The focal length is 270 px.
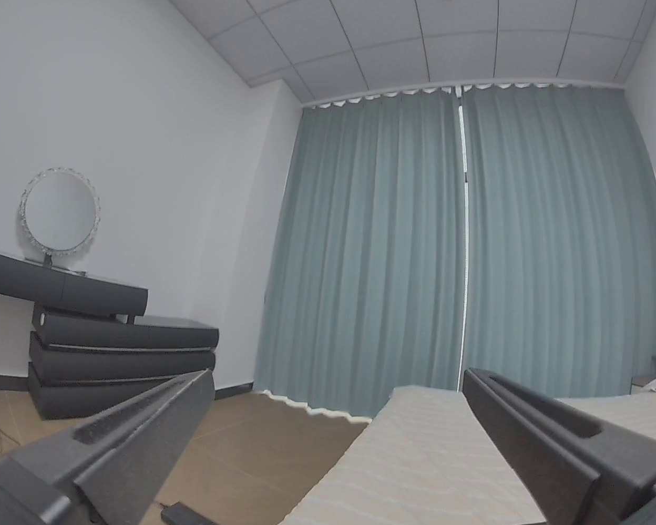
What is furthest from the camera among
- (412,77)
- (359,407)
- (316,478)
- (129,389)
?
(412,77)

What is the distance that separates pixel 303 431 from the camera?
63.61 inches

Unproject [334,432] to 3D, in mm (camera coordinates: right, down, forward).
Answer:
(38, 1135, 1660)

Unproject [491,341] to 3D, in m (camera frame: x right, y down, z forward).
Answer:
(1.085, 0.544, 1.614)

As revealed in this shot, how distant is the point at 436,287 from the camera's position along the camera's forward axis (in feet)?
6.057

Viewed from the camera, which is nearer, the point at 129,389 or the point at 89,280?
the point at 89,280

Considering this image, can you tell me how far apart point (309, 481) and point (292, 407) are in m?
1.014

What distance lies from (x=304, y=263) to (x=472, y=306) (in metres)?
1.372

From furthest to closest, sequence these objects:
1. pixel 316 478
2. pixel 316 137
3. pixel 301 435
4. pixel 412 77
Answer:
pixel 316 137
pixel 412 77
pixel 301 435
pixel 316 478

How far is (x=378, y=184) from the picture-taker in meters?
2.197

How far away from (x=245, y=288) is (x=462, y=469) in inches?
76.94

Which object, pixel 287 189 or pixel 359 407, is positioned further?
pixel 287 189

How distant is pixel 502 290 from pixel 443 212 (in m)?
0.708

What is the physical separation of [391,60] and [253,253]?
2.076m

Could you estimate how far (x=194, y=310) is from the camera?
212.7 centimetres

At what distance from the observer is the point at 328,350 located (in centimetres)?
208.6

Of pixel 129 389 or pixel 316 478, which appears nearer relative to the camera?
pixel 316 478

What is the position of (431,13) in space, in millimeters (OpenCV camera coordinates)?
(745, -1784, 1415)

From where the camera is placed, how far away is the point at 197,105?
6.481 feet

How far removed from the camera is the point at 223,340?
200.4cm

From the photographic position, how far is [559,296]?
4.841 ft

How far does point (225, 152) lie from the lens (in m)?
2.341

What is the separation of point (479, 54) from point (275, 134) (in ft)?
6.419
